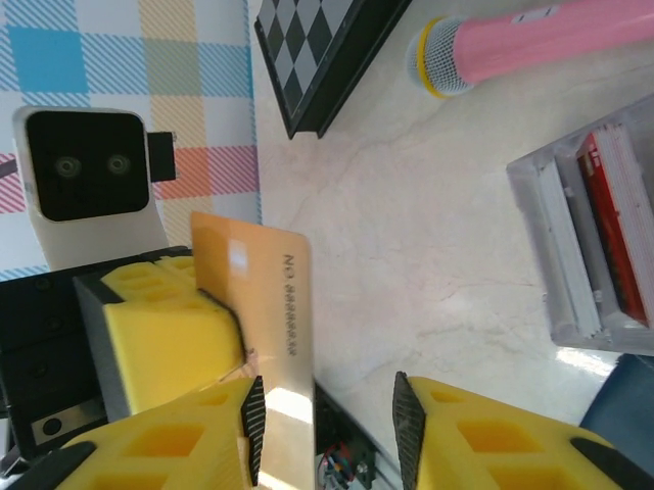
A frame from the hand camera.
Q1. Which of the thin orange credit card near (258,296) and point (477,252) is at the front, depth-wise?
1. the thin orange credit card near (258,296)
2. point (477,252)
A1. 1

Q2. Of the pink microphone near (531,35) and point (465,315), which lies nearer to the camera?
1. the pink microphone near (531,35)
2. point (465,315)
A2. 1

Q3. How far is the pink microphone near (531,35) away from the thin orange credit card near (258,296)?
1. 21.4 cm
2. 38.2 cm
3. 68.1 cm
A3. 1

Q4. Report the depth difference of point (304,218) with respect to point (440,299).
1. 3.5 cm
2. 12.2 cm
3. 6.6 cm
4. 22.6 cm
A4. 4

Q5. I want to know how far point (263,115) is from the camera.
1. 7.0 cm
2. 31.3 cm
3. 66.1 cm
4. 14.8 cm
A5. 3

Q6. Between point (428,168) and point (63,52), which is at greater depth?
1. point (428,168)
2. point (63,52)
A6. 2

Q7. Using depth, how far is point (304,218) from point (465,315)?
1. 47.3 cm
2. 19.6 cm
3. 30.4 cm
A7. 3

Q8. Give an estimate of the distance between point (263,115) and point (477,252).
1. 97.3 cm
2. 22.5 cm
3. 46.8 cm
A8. 3

